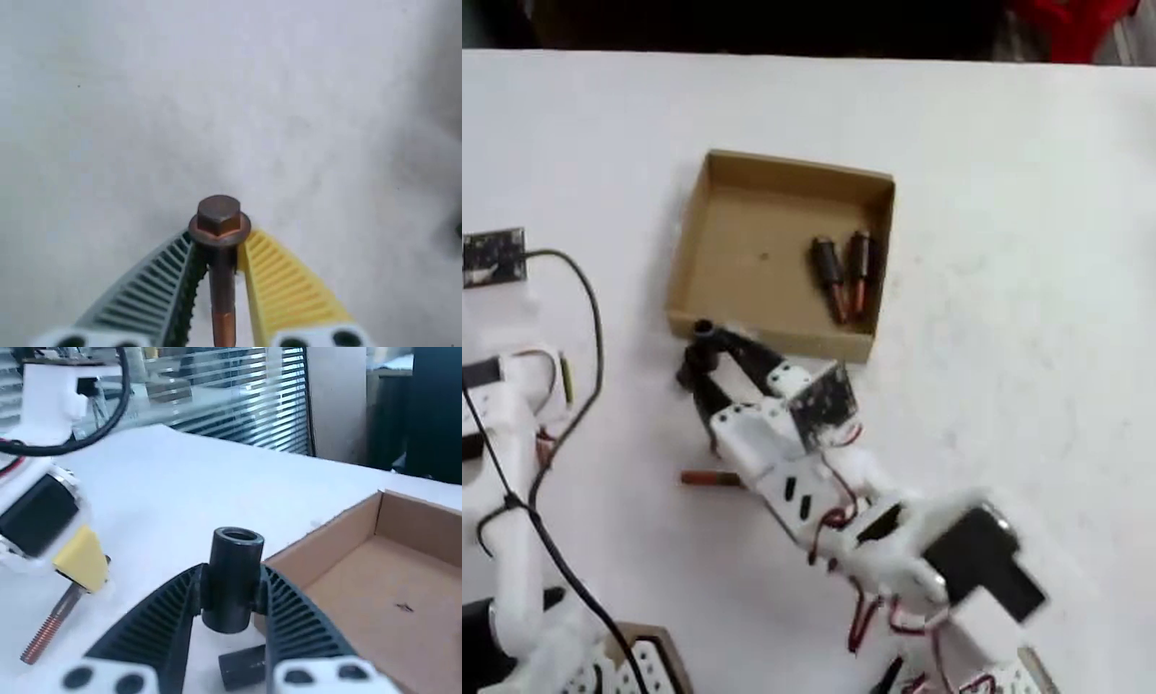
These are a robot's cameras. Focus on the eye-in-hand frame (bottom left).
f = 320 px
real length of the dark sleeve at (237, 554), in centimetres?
3.9 centimetres
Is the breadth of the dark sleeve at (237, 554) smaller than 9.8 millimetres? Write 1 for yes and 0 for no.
0
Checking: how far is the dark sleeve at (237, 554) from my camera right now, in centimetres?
11.0 centimetres
